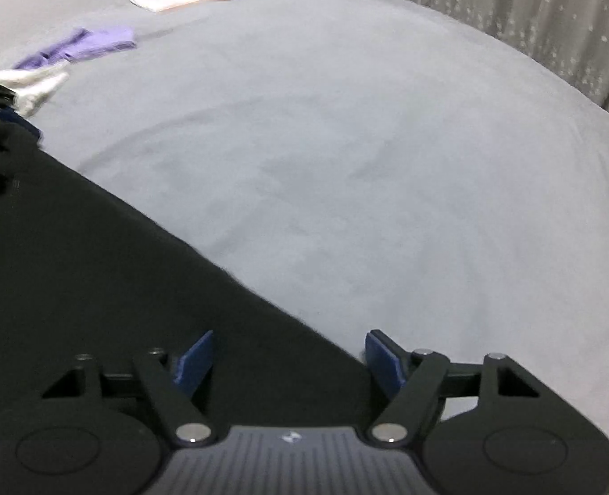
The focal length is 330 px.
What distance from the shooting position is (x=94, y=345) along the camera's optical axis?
0.398 feet

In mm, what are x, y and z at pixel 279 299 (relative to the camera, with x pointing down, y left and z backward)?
(31, 15, -194)

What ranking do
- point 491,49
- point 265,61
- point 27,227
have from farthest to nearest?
point 491,49 > point 265,61 > point 27,227

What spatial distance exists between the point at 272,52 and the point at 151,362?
1.549 feet

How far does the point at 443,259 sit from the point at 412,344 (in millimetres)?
73

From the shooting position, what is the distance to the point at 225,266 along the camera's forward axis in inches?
8.04

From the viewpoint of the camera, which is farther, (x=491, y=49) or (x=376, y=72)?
(x=491, y=49)

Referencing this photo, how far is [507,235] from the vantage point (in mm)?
246

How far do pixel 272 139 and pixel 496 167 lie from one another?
0.234m

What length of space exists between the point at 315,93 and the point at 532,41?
1858 mm

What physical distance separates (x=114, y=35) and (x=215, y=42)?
23.8 cm

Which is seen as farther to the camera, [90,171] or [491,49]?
[491,49]

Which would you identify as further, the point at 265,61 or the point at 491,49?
the point at 491,49

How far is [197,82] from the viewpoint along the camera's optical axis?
0.353 metres

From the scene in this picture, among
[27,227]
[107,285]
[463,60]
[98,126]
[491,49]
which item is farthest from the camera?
[491,49]

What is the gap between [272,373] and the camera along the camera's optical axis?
12.2 cm

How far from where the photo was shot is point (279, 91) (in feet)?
1.141

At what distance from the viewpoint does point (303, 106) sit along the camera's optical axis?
1.082ft

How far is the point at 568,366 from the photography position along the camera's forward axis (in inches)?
6.90

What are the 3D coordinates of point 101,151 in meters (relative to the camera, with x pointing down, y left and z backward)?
(-0.093, 0.192, -0.266)

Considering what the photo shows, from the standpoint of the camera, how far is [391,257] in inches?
8.66

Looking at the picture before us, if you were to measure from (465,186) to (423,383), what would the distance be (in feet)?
0.826

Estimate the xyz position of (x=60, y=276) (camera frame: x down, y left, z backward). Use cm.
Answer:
(1.4, 12.8, -14.0)
